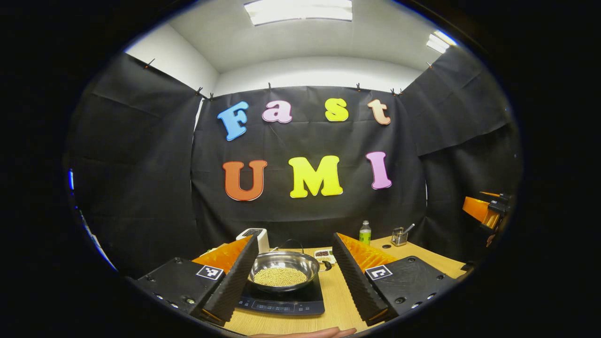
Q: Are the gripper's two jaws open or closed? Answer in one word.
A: Open
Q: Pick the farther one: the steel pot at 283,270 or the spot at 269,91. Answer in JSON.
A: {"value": "spot at 269,91"}
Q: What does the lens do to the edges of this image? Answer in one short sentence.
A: The fisheye lens leaves a dark, rounded border around the scene.
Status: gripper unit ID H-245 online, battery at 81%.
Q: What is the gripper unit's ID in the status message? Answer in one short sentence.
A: The gripper unit's ID is H-245.
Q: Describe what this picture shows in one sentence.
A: A fisheye view shows a gripper's two jaws on either side of a metal pan on a black cooktop, with black curtains behind carrying colorful letters that spell "Fast UMI".
